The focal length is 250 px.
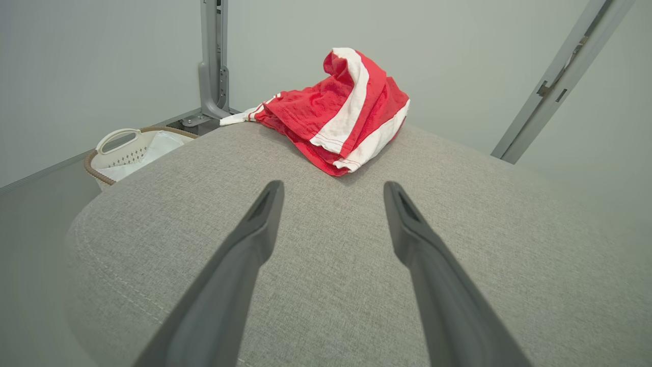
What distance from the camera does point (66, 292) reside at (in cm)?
19.5

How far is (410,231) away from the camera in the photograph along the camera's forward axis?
79 mm

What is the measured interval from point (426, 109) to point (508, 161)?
29.0cm

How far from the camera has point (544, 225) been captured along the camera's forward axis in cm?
30.1

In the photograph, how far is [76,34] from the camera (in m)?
0.501

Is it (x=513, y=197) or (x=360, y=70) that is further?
(x=513, y=197)

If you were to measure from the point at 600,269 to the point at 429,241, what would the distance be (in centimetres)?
34.4

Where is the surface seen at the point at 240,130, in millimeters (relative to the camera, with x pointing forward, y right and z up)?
(358, -123, 65)

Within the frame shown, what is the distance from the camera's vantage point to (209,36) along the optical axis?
82.1 centimetres

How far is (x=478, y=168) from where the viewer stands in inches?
15.38

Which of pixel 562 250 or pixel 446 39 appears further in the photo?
pixel 446 39

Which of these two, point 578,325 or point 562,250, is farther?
point 562,250

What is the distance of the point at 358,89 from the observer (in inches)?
12.04

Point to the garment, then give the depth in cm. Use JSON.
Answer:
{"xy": [341, 120], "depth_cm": 31.1}

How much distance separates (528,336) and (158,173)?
1.229ft

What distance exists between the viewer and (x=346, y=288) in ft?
0.654

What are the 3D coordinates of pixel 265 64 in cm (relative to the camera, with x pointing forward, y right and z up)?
(86.5, -21.2, 38.9)

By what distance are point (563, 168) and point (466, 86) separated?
1.205 feet
